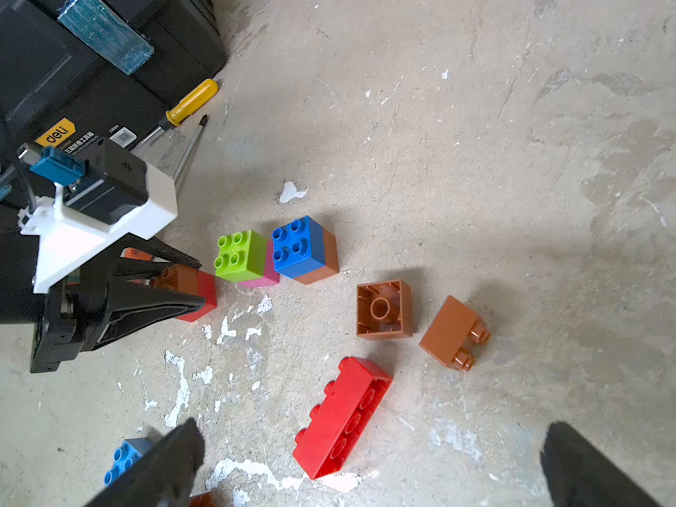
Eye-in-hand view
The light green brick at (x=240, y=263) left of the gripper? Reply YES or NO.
YES
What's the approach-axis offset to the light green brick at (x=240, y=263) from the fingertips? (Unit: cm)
~16.6 centimeters
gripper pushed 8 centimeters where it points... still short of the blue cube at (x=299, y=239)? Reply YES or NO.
YES
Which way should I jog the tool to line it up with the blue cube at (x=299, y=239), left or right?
Left
